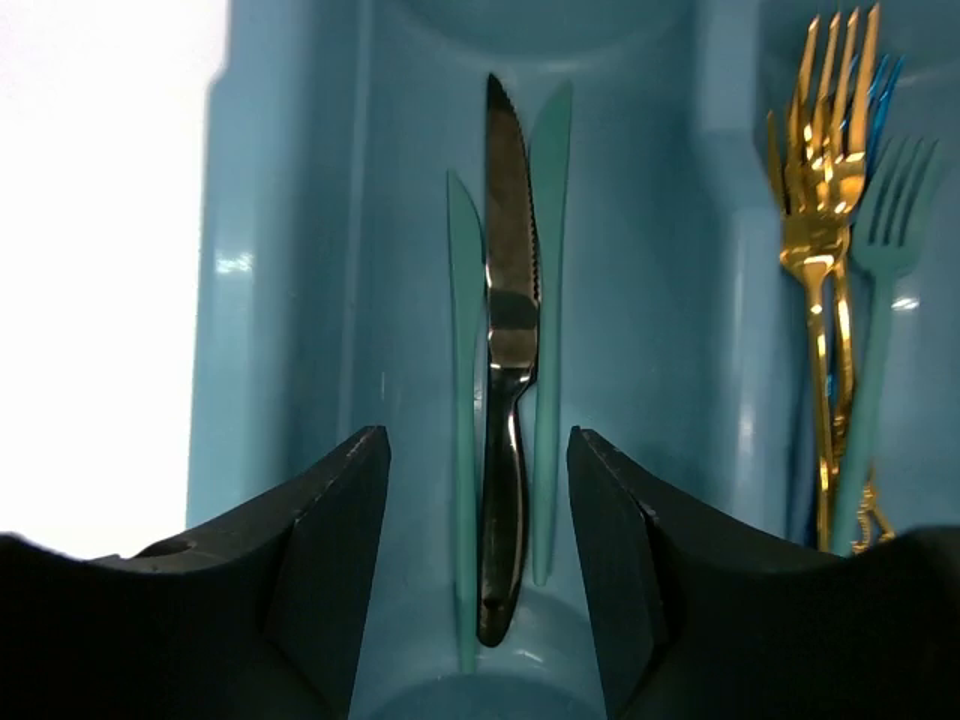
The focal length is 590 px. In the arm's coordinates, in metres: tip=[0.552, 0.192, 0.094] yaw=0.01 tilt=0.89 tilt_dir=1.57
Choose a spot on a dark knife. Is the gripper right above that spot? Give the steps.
Dark knife: at (512, 278)
Going straight down, the gripper lands at: (475, 419)
Offset right in the picture ≈ 0.014 m
Offset up in the picture ≈ 0.052 m
Picture right, in the arm's axes = (cos(yaw), sin(yaw)) = (cos(0.01), sin(0.01)) = (1.000, 0.010)
Picture up, in the arm's axes = (-sin(yaw), cos(yaw)) = (-0.010, 1.000)
Move = offset right · picture right + offset up · picture up = 0.014 · (1.000, 0.010) + 0.052 · (-0.010, 1.000) = (0.013, 0.052) m
Goal = tip + move = (0.552, 0.192) + (0.013, 0.052) = (0.565, 0.244) m
Distance to move = √(0.013² + 0.052²) = 0.054 m
Lined up (within 0.02 m)? 0.054 ≥ 0.02, so no
